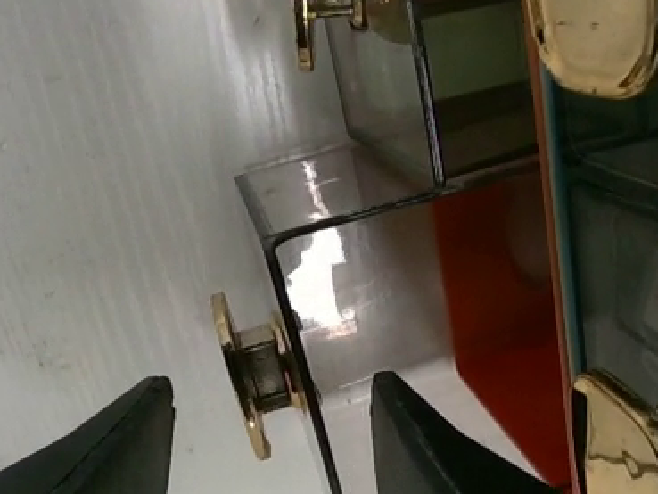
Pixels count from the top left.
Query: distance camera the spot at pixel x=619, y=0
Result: 7.5 cm.
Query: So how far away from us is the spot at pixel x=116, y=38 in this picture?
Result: 17.3 cm.
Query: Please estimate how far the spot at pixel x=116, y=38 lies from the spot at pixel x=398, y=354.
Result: 11.9 cm.
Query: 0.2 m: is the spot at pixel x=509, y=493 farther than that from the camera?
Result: No.
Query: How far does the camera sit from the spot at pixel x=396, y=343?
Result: 21.5 cm.
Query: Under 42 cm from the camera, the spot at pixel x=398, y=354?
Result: Yes.
